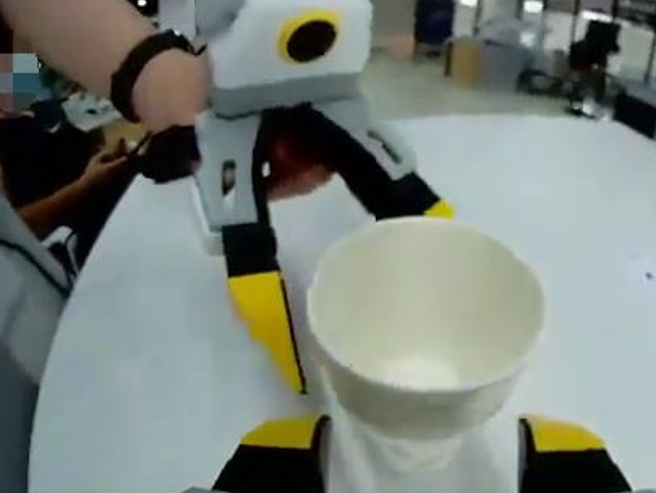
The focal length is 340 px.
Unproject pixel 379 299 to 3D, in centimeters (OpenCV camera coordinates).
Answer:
(1.9, 2.0, 12.7)

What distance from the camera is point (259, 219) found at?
151mm

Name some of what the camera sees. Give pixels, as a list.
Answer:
- seated person [38, 141]

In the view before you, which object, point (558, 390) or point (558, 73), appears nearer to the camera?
point (558, 390)

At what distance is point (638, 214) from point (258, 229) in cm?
46.5

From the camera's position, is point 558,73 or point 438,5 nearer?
point 558,73

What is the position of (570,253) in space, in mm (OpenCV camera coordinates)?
(230, 4, 271)

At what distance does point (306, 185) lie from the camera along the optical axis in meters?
0.20

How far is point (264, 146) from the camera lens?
0.596ft

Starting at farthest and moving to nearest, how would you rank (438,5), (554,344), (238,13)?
(438,5), (554,344), (238,13)

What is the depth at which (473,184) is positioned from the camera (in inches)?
15.63

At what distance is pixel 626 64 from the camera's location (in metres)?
3.31

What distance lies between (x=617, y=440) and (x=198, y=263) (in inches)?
14.64

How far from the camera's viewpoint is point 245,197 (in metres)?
0.15

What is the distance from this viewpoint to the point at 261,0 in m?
0.11

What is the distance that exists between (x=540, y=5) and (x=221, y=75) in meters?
6.47

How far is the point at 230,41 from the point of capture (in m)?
0.12

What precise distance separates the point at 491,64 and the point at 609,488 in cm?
551.8
